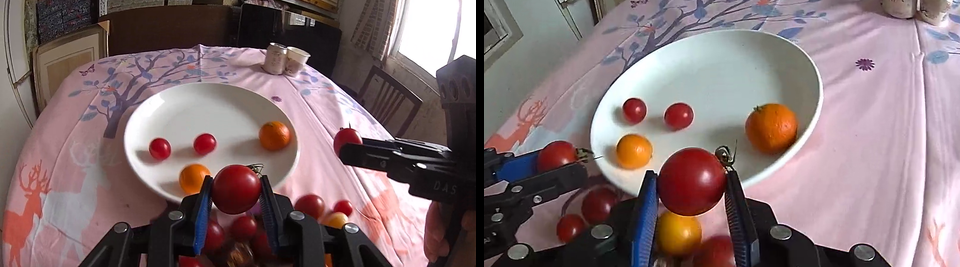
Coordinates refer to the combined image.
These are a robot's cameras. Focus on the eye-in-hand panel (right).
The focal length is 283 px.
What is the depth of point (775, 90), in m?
0.310
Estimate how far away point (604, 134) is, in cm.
31.6
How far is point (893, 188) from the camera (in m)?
0.189
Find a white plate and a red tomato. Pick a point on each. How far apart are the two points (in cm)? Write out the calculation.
White plate: at (713, 62), depth ≈ 38.0 cm
Red tomato: at (691, 181), depth ≈ 11.6 cm
Difference across the image ≈ 9.8 cm
Depth difference = 38.0 − 11.6 = 26.4 cm
Straight-line distance = √(difference across the image² + depth difference²) = √(9.8² + 26.4²) = 28.2 cm
